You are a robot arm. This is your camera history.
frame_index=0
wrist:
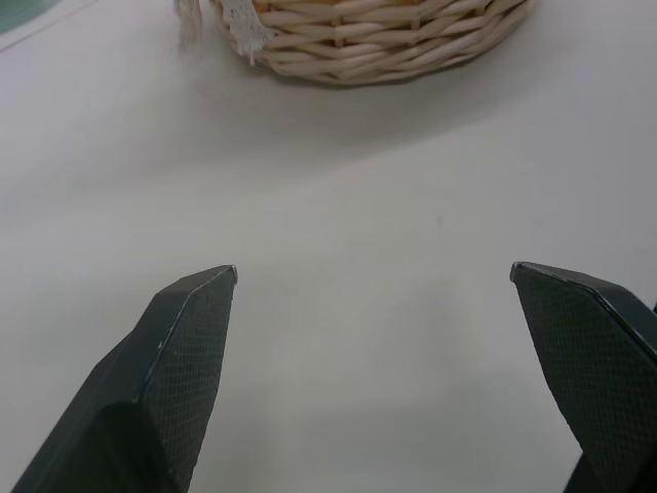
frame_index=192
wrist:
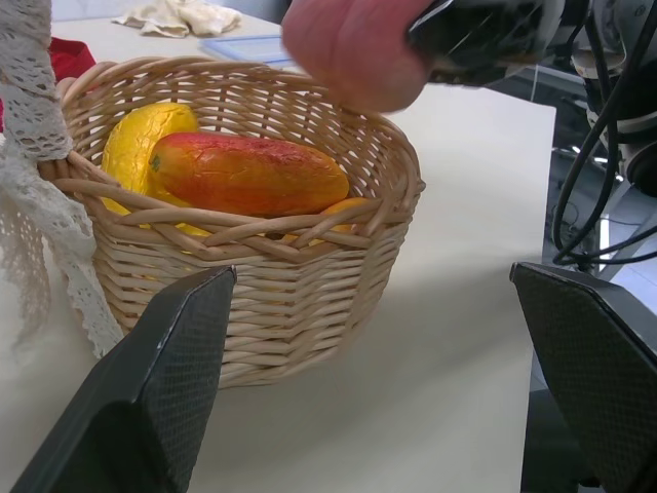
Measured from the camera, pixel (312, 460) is 19.0 centimetres away.
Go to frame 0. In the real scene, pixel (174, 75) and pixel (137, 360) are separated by 23.1 centimetres, point to point.
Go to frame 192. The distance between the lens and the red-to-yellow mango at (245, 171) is 21.0 centimetres.
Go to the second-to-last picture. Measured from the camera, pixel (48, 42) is 30.2 centimetres away.
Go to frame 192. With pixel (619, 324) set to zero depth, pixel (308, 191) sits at 16.2 centimetres.
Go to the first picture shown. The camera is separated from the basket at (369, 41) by 18.5 centimetres.
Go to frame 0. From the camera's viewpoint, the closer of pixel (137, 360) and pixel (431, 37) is pixel (137, 360).
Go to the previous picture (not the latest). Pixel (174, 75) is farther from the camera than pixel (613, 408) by 18.0 centimetres.
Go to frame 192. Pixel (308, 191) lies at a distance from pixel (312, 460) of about 13.8 centimetres.
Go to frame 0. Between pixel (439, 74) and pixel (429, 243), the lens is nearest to pixel (429, 243).
